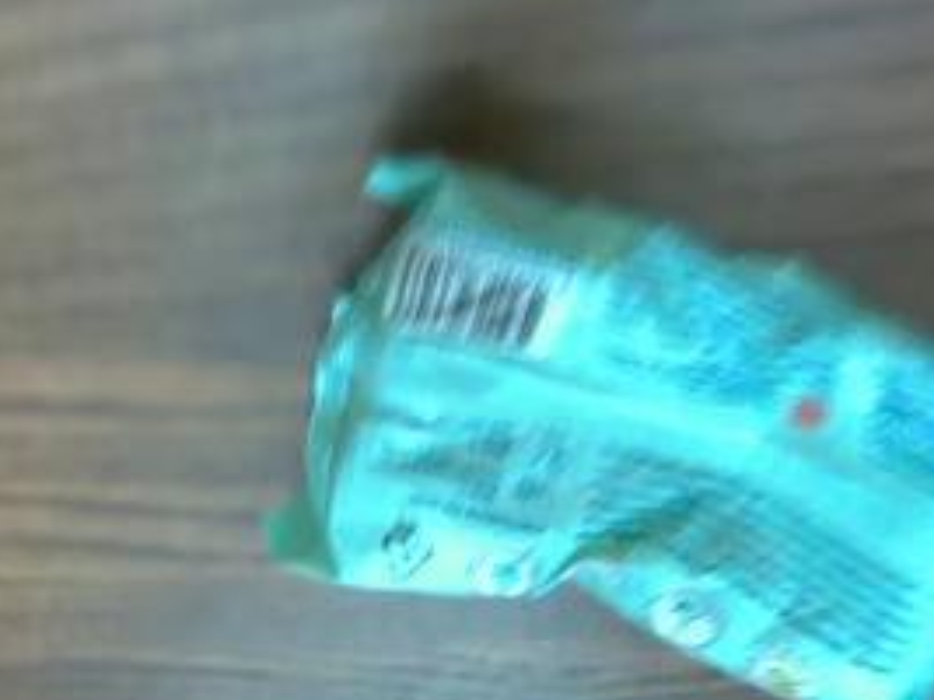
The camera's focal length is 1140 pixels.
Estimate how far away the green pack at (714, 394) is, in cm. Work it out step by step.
True size: about 6.5 cm
Endpoints: (647, 625), (755, 256)
Size in the image = sqrt((755 - 647)^2 + (625 - 256)^2) = 384 px
Depth = focal length * true size / size in the image = 1140 * 6.5 / 384 = 19.3 cm
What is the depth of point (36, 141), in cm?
20.4
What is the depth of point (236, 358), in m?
0.22
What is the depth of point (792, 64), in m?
0.18
